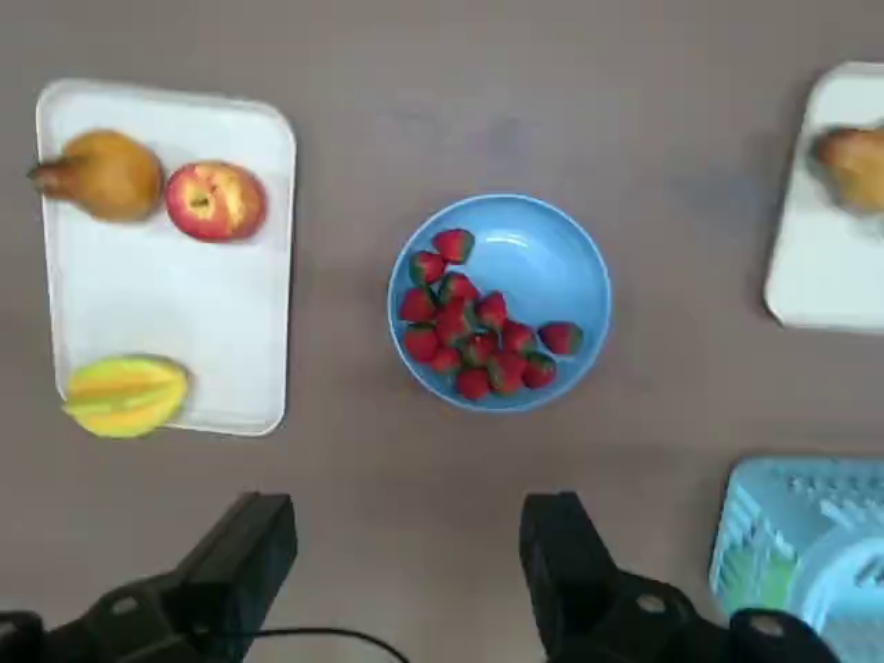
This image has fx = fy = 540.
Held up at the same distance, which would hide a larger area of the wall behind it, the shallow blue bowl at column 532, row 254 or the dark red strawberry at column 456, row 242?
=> the shallow blue bowl
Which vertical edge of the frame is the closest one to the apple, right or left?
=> left
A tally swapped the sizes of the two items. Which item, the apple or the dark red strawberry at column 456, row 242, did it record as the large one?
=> the dark red strawberry
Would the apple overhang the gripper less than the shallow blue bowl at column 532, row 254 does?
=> yes
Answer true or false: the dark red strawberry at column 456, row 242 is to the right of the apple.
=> true
